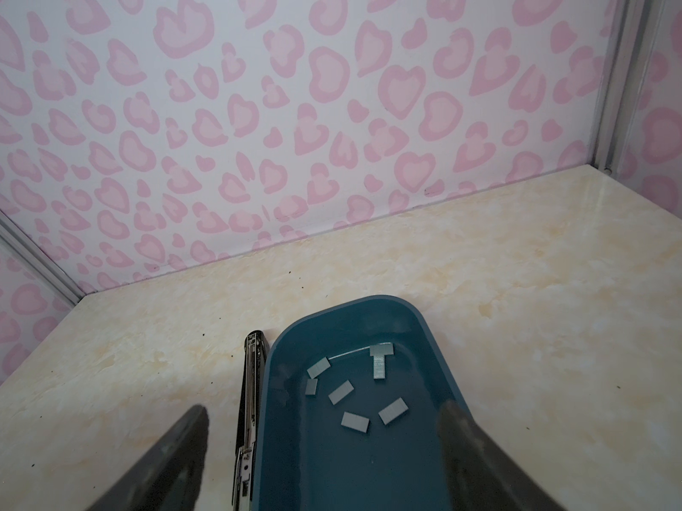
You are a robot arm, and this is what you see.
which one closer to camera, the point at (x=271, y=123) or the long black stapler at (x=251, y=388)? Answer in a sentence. I'd say the long black stapler at (x=251, y=388).
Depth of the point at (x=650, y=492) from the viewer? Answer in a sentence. It's about 20.8 cm away.
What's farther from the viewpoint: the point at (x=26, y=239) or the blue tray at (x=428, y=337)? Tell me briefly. Probably the point at (x=26, y=239).
